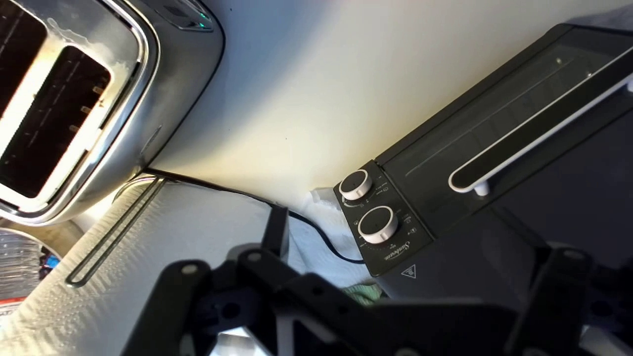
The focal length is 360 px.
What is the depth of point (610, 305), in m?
0.112
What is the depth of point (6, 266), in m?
0.458
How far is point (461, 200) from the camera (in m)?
0.355
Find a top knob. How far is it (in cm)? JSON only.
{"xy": [355, 185], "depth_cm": 44.2}
